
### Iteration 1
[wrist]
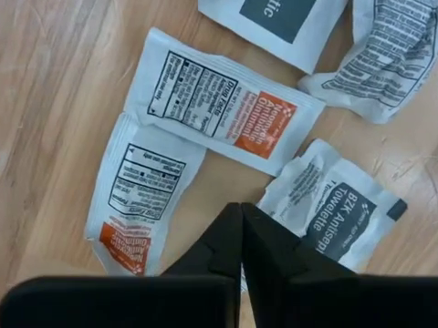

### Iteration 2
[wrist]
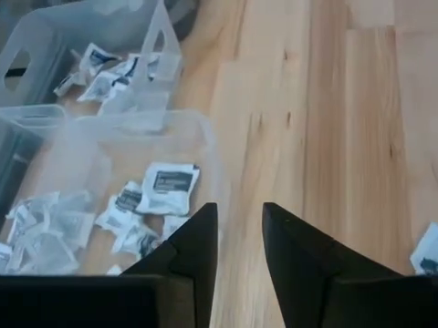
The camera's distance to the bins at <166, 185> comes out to 27.8 cm.
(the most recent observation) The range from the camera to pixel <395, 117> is 25.0 cm.
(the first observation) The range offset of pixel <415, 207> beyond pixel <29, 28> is 4.4 cm.
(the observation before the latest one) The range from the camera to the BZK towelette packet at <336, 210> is 12.0 cm.
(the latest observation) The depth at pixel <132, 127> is 30.1 cm.
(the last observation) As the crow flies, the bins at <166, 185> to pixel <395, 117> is 20.9 cm.
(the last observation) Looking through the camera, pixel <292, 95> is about 29.0 cm away.
